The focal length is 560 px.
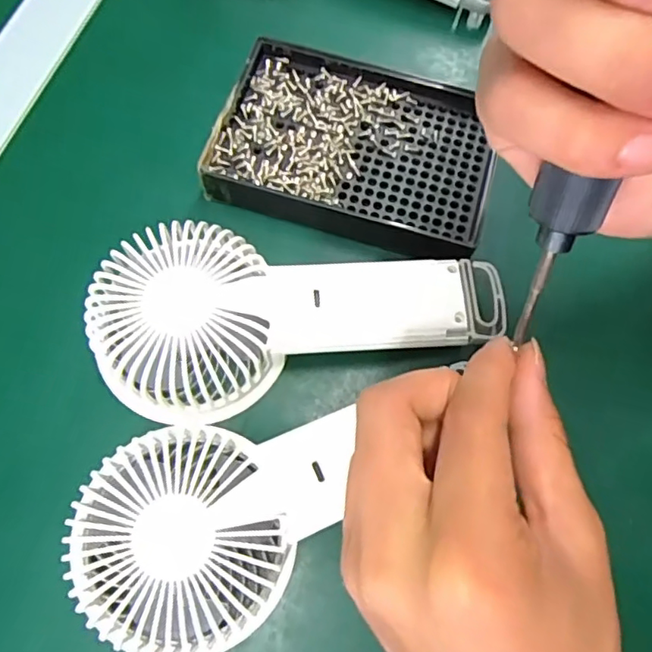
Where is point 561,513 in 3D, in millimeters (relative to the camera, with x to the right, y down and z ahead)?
(71, 57, 170)

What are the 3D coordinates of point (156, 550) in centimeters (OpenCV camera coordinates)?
(-6.0, 7.9, 19.9)

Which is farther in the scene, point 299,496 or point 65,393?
point 65,393

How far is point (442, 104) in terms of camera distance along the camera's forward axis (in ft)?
0.978

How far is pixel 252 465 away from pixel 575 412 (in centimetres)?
14.9

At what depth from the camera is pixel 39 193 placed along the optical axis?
280 millimetres

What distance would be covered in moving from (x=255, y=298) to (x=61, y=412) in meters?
0.110

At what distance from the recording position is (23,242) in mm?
278

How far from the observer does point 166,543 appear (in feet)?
0.655

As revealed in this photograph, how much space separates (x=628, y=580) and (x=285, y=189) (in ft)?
0.753

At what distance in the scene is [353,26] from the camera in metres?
0.335

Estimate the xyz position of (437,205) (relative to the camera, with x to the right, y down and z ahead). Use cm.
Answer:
(5.6, -6.0, 28.0)

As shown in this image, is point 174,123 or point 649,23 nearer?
point 649,23

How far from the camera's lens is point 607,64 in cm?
11.6

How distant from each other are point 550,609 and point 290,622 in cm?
12.2

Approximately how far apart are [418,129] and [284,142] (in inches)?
2.77

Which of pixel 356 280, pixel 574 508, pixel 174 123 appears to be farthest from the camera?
pixel 174 123

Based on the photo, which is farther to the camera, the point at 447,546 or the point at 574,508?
the point at 574,508

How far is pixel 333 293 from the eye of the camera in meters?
0.245

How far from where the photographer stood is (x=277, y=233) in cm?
28.9

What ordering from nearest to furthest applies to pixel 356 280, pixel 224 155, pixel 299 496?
pixel 299 496 → pixel 356 280 → pixel 224 155

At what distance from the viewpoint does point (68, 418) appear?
26.1 centimetres

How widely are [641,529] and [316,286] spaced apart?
0.174m
